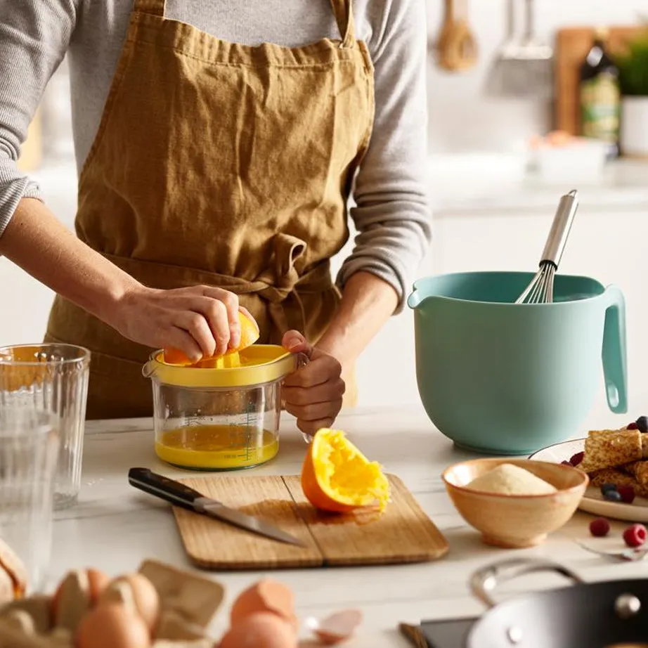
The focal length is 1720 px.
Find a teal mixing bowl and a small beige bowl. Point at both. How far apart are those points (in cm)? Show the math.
Teal mixing bowl: at (515, 358), depth ≈ 183.2 cm
Small beige bowl: at (515, 509), depth ≈ 156.2 cm
Gap across the image ≈ 13.5 cm
Depth gap = 183.2 - 156.2 = 27.0 cm
Total distance = √(gap across the image² + depth gap²) = √(13.5² + 27.0²) = 30.2 cm
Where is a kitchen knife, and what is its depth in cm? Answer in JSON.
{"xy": [202, 504], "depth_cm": 165.7}
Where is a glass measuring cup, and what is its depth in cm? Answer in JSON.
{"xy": [220, 409], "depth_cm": 186.0}
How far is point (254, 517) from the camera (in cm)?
165.3
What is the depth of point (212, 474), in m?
1.820
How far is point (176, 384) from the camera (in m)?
1.806
